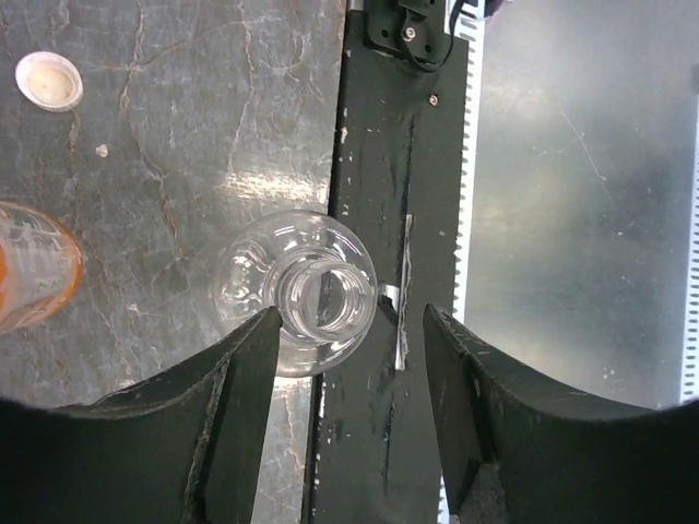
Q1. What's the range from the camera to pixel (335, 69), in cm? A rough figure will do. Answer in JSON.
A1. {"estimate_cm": 32}

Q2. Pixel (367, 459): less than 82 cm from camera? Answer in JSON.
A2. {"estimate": true}

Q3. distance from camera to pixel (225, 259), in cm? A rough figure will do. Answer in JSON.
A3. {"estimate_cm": 29}

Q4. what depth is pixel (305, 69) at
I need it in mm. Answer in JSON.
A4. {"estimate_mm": 313}

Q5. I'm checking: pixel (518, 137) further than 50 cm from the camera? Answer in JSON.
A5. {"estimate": false}

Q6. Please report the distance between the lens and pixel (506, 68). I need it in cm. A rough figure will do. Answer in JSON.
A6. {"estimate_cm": 39}

